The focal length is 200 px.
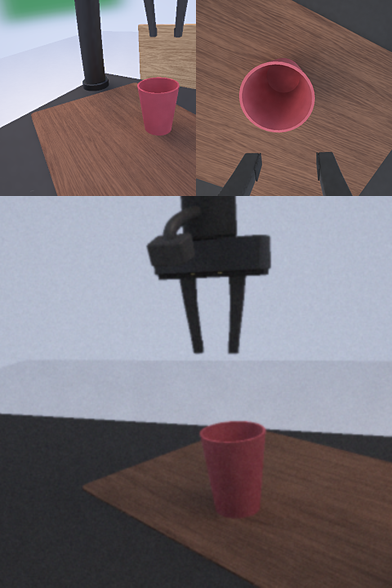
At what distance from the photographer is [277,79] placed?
319mm

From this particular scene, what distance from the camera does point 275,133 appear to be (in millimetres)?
356

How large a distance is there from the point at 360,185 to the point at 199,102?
33.0 centimetres

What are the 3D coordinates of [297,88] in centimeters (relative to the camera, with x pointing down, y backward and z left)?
(-1.4, -31.1, -0.5)

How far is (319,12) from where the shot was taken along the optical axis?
0.292 meters

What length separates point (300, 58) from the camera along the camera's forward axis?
31.1 centimetres

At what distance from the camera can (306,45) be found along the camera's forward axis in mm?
305

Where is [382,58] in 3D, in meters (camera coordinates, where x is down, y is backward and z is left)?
(-0.061, -0.309, -0.136)

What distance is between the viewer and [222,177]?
39.0 cm

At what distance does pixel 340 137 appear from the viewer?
1.171 feet

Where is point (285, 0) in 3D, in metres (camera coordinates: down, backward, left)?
(-0.136, -0.285, 0.012)

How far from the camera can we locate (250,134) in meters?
0.357

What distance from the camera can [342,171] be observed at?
0.381 m
